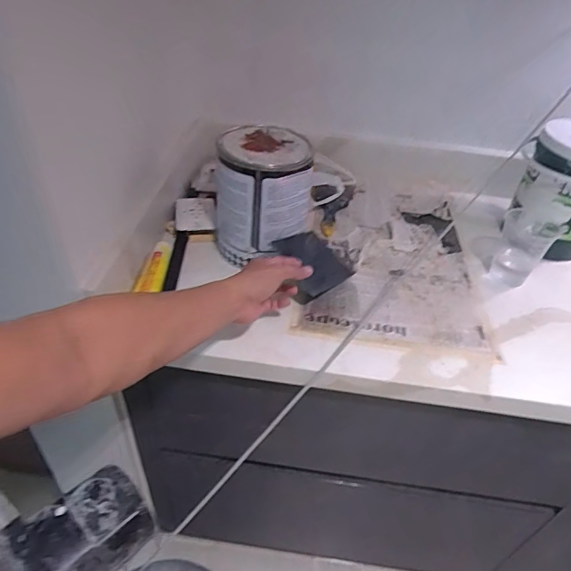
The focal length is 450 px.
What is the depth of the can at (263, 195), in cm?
80.2
